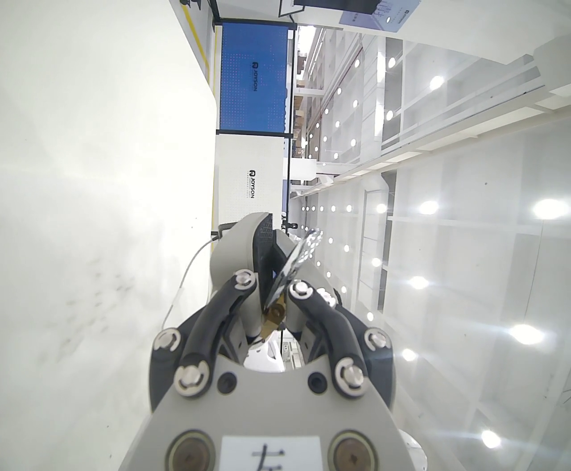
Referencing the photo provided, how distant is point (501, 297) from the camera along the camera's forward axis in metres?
3.77

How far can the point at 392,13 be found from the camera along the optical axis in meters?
2.35

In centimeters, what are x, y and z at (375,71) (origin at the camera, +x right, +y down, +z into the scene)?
(278.7, -465.9, 578.4)

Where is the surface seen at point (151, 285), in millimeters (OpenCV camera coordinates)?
(-178, 71, 297)

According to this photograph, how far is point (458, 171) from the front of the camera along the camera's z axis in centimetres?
457.8

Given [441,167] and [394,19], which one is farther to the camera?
[441,167]

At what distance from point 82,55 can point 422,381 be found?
7423 mm

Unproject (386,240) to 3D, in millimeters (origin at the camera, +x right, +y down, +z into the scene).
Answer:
(3386, 131, 6532)

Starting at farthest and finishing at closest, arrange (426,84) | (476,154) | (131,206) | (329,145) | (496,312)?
1. (329,145)
2. (426,84)
3. (476,154)
4. (496,312)
5. (131,206)

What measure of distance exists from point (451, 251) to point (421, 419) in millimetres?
4394

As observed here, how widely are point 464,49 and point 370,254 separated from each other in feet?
17.78

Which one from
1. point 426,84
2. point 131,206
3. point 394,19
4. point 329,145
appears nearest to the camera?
point 131,206

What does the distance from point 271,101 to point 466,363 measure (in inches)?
250.63

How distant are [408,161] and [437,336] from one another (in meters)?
4.61

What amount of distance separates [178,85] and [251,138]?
3.01 metres

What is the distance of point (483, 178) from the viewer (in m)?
4.12

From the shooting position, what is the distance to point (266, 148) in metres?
3.11

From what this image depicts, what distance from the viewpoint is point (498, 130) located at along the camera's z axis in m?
3.79

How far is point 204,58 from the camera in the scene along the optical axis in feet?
8.29

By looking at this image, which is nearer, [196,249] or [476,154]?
[196,249]

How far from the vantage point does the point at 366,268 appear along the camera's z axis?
7.10 metres

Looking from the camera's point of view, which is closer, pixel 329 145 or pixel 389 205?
pixel 389 205

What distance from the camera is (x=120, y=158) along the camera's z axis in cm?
21.1
